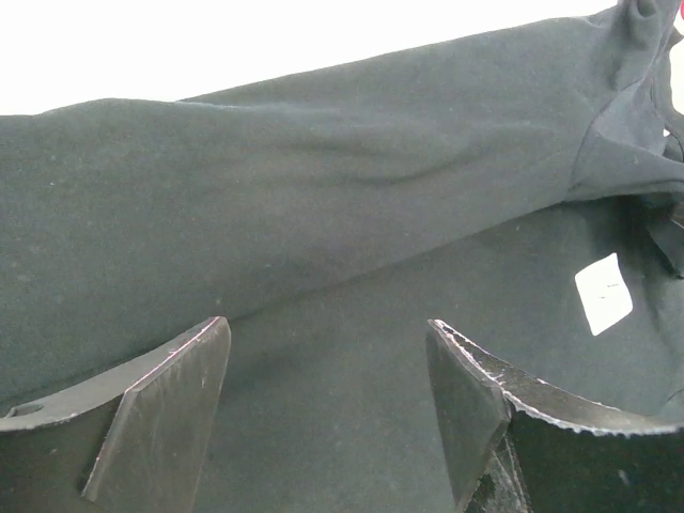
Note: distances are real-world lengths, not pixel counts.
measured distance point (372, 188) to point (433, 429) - 5.7in.
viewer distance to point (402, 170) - 9.8in.
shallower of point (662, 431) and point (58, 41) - Point (662, 431).
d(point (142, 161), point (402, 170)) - 5.5in.
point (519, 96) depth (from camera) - 11.6in.
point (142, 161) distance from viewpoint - 7.6in.
